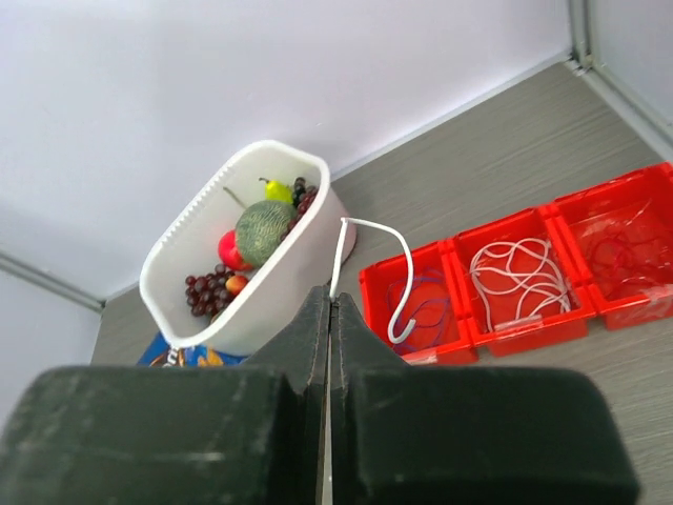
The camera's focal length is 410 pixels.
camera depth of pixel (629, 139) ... 21 in
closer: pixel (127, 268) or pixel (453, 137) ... pixel (453, 137)
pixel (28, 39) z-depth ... 23 in
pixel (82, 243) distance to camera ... 36 in
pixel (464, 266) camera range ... 20 in
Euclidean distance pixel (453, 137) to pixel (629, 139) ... 10 in
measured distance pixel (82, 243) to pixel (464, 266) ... 32 in
